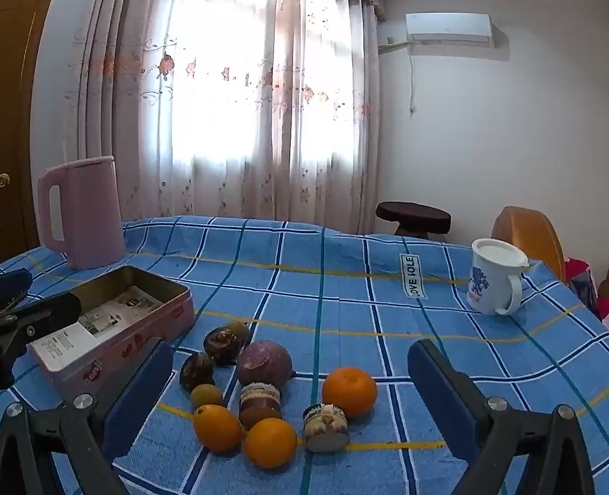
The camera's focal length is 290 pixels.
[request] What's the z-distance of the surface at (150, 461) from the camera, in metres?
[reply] 0.144 m
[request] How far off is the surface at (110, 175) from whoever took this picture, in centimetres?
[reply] 45.3 cm
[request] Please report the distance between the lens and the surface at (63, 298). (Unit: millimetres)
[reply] 108 mm
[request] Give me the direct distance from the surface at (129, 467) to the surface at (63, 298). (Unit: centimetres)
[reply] 13.9 cm
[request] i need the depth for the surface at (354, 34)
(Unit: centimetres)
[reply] 187.0 cm
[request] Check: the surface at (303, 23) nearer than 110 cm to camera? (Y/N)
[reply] N
